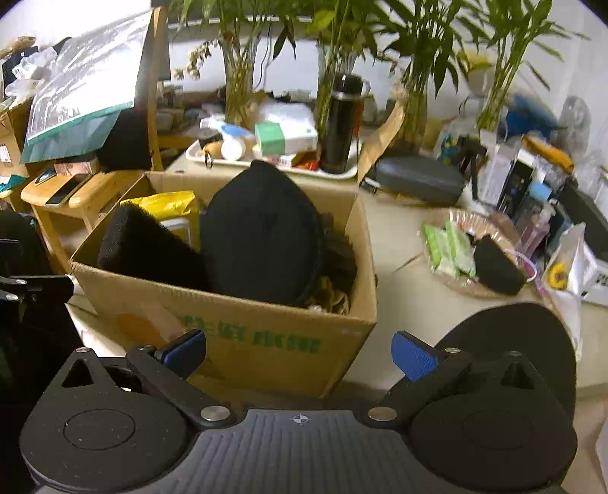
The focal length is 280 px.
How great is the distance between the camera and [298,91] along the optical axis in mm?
1039

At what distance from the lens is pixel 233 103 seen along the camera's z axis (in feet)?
2.286

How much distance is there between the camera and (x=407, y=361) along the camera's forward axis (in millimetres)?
108

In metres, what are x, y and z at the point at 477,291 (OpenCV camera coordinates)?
(0.310, 0.047, 0.429)

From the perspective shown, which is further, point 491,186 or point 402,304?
point 491,186

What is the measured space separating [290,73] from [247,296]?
1215 mm

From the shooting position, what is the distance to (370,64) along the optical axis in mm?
951

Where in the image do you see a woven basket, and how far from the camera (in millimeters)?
(463, 289), 432 millimeters

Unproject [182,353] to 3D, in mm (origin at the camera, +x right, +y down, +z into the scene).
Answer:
(-45, 34, 98)

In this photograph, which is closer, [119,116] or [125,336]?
[125,336]

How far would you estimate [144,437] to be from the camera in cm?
4.3

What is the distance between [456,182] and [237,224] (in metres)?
0.526

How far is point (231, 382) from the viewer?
0.291 metres

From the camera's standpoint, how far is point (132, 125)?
684mm

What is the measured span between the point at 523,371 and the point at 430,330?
13.75 inches

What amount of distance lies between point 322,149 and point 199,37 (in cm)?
100.7

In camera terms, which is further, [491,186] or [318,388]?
[491,186]

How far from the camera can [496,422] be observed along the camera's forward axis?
4.5 centimetres
